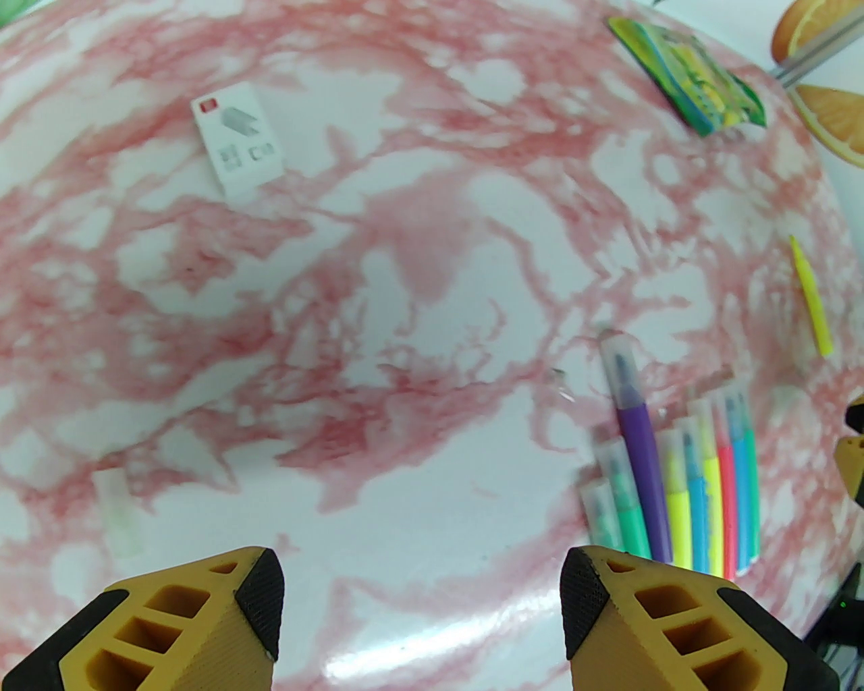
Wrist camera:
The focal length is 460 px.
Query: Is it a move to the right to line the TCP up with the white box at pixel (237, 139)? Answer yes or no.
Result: No.
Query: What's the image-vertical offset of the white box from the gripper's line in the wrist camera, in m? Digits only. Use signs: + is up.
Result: 0.08
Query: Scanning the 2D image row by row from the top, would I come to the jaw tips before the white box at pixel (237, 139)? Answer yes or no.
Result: No.
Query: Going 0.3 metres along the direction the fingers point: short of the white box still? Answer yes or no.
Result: No.
